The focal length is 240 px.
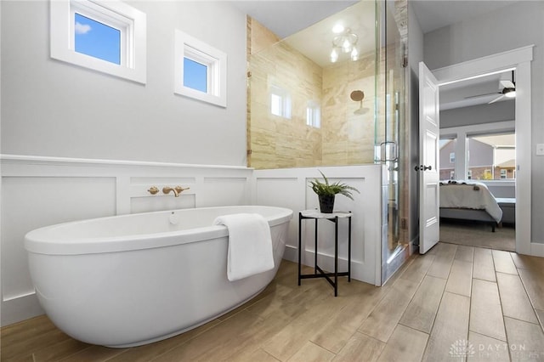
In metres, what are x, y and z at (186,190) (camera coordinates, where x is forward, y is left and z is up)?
(2.19, 0.77, -0.09)

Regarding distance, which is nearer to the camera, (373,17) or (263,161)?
(373,17)

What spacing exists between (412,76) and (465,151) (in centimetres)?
436

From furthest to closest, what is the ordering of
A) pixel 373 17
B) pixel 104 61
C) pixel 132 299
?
1. pixel 373 17
2. pixel 104 61
3. pixel 132 299

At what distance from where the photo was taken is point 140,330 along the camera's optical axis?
1.10 meters

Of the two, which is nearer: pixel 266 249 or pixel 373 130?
pixel 266 249

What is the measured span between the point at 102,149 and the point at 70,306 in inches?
43.6

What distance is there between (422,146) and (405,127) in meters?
0.28

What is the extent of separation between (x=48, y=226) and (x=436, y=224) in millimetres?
3696

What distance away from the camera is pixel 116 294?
1.01m

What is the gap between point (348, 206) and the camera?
1.99m

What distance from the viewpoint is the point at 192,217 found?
2043mm

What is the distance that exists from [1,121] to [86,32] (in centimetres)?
82

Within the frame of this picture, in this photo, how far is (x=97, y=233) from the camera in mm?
1483

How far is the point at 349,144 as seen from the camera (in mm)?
2928

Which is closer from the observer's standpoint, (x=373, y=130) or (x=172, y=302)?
(x=172, y=302)

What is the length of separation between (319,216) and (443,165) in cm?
642

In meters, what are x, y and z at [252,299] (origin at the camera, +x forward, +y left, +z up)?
(1.61, 0.13, -0.79)

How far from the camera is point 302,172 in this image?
7.47 ft

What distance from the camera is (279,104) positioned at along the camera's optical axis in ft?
10.0

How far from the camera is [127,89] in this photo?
1838 millimetres

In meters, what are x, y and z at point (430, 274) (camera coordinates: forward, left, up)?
(2.04, -1.34, -0.78)

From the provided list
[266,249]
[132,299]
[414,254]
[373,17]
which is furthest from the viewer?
[414,254]
